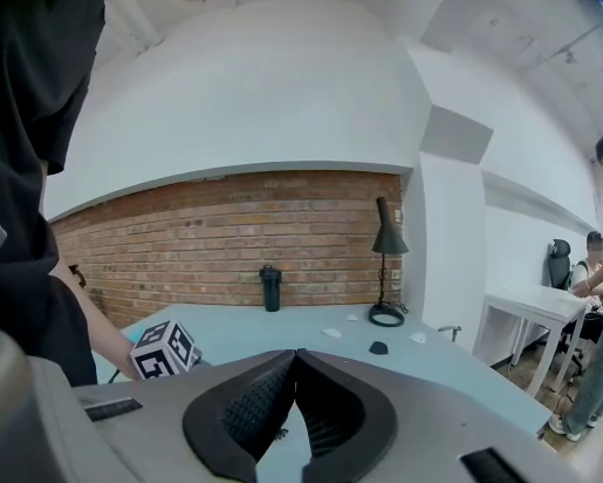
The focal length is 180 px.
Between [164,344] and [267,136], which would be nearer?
[164,344]

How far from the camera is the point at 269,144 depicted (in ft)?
2.38

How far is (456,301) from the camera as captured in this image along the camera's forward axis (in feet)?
2.12

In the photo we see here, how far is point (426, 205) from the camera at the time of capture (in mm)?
664

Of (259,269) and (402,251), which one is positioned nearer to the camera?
(402,251)

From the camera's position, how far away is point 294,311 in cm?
76.6

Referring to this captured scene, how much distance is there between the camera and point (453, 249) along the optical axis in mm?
654

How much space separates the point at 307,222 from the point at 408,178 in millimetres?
542

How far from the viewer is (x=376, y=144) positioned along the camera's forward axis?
2.373ft

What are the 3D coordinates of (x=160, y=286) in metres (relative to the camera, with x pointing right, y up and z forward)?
(-0.815, -0.242, 0.841)

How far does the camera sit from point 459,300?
2.113 ft

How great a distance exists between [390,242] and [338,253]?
0.28m

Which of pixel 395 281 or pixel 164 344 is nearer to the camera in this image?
pixel 164 344

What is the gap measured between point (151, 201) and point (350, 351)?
1.24m

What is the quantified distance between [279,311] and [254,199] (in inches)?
21.58

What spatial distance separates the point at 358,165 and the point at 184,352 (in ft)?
2.84

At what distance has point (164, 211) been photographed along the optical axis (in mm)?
853

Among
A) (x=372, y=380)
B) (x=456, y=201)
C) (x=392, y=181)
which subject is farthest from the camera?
(x=392, y=181)

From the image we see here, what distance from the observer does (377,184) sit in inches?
33.69

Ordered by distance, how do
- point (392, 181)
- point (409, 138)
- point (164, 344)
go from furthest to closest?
point (392, 181), point (409, 138), point (164, 344)

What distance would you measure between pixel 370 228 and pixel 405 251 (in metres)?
0.28

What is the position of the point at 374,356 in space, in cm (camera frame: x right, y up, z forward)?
(20.0, -30.9, 40.2)

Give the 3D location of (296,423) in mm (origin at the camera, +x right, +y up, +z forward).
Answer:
(-7, -321, 220)
